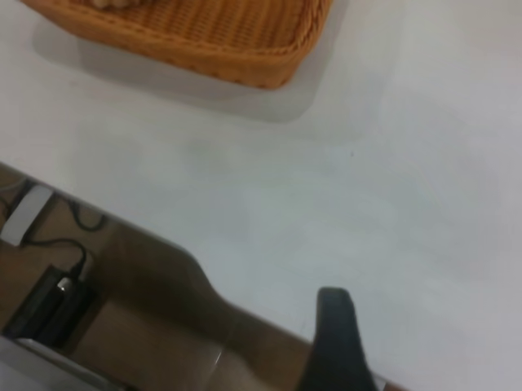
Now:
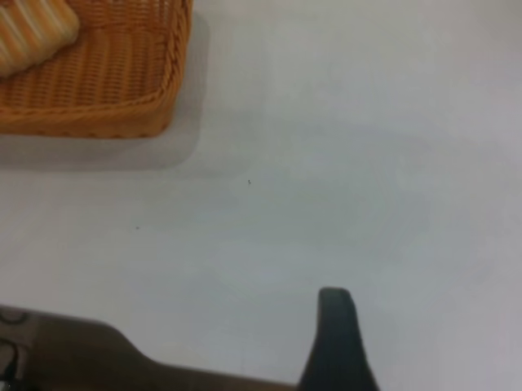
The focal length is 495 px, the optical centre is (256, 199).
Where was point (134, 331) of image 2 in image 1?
[211, 266]
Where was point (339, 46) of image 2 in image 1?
[481, 40]
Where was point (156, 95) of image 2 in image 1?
[289, 49]
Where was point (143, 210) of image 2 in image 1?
[244, 158]
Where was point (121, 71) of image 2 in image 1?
[256, 18]
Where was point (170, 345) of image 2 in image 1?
[239, 289]
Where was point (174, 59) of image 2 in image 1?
[315, 16]
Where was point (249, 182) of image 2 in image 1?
[352, 156]
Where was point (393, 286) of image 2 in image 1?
[472, 297]
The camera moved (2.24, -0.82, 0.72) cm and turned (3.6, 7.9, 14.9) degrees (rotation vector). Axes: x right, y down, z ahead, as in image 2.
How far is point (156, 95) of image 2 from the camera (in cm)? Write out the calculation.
Same point in image 1: (289, 49)
Lens distortion: small
Corrected for the turn = (289, 49) rotated by (-3.6, -7.9, -14.9) degrees = (186, 87)
Shift in x = 186 - 156 = 30 px
Pixels from centre = 186 - 256 = -70 px
Depth = (focal length * move right - pixels from centre * move ahead) / shift = (495 * 2.24 - (-70) * 0.72) / 30 = (1108.8 - (-50.4)) / 30 = 1159.2 / 30 = 38.6 cm
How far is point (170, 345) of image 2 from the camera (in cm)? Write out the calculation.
Same point in image 1: (239, 289)
Lens distortion: small
Corrected for the turn = (239, 289) rotated by (-3.6, -7.9, -14.9) degrees = (199, 333)
Shift in x = 199 - 170 = 29 px
Pixels from centre = 199 - 256 = -57 px
Depth = (focal length * move right - pixels from centre * move ahead) / shift = (495 * 2.24 - (-57) * 0.72) / 29 = (1108.8 - (-41.04)) / 29 = 1149.84 / 29 = 39.6 cm
